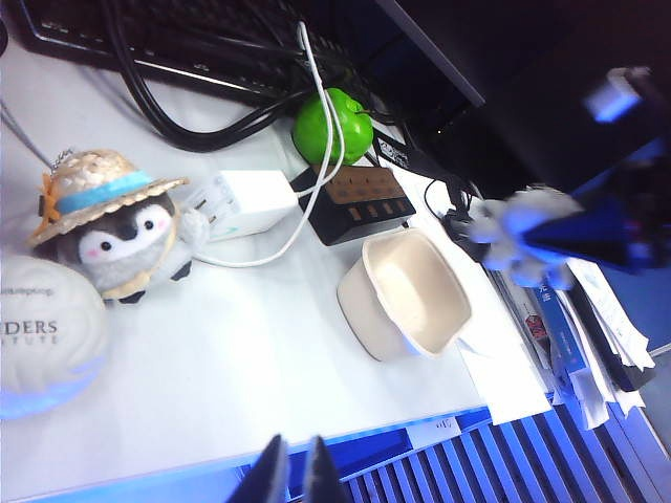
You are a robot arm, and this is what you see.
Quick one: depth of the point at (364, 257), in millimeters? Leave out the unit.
369

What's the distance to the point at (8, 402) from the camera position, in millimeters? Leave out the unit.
150

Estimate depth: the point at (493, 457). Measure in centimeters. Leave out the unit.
92.4

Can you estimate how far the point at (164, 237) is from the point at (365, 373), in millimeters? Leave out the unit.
213

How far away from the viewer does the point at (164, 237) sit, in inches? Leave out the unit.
8.8

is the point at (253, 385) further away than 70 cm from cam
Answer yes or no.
No.

